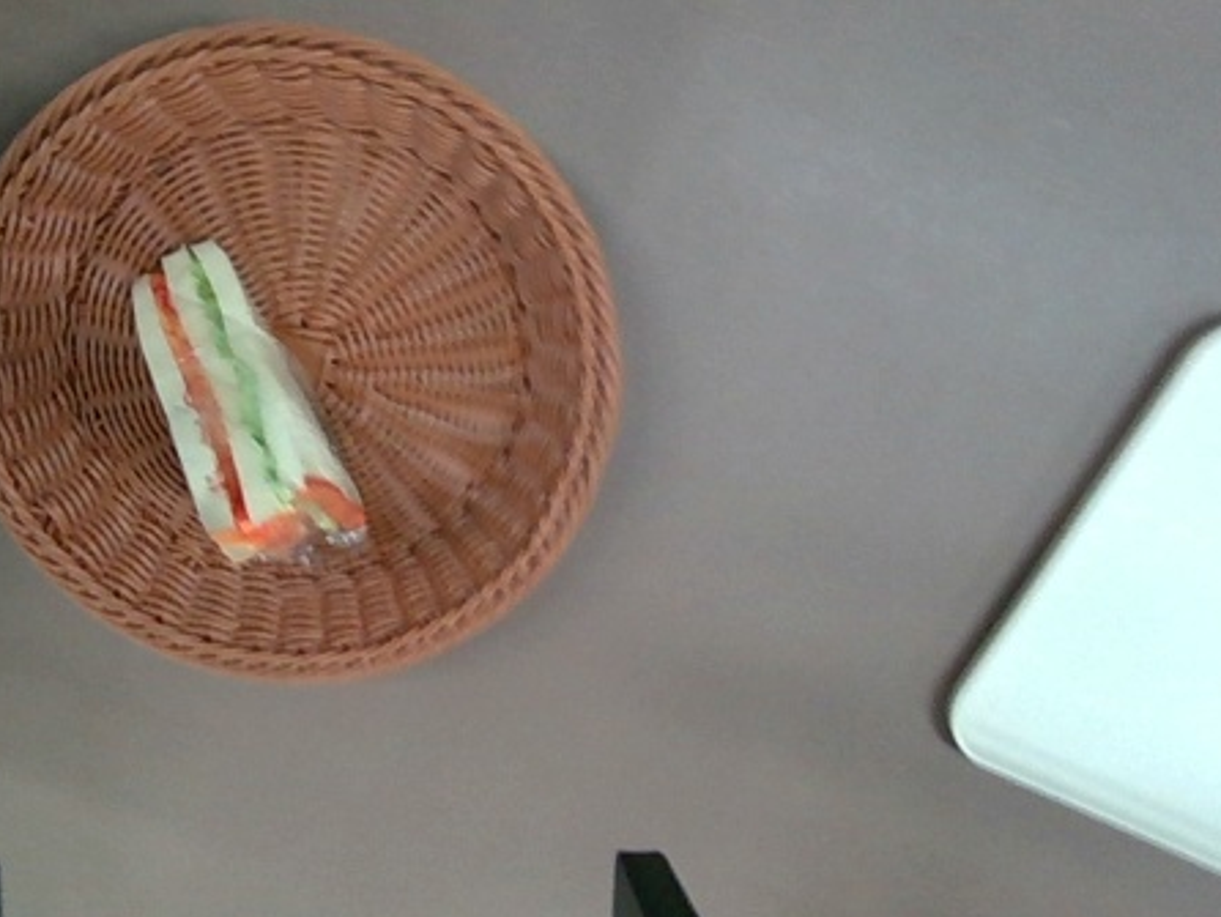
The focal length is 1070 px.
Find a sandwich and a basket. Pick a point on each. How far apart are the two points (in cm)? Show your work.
Sandwich: at (247, 403), depth ≈ 42.5 cm
Basket: at (510, 187), depth ≈ 45.0 cm
Offset in the image plane ≈ 14.1 cm
Depth offset = 45.0 - 42.5 = 2.5 cm
Total distance = sqrt(offset in the image plane^2 + depth offset^2) = sqrt(14.1^2 + 2.5^2) = 14.3 cm
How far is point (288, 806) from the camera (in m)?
0.590
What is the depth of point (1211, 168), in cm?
49.1
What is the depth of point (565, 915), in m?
0.609
